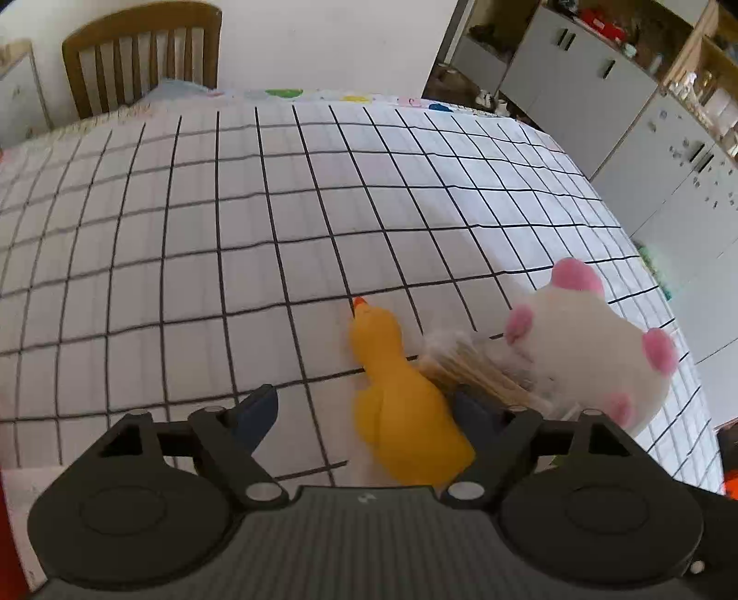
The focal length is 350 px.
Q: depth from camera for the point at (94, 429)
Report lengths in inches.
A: About 5.3 in
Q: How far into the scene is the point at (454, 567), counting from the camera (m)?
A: About 0.039 m
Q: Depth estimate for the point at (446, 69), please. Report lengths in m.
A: About 2.209 m
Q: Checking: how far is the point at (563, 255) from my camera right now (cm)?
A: About 28.9 cm
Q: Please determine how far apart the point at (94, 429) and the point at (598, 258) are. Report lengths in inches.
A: About 17.6 in
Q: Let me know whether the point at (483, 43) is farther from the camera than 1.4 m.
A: Yes
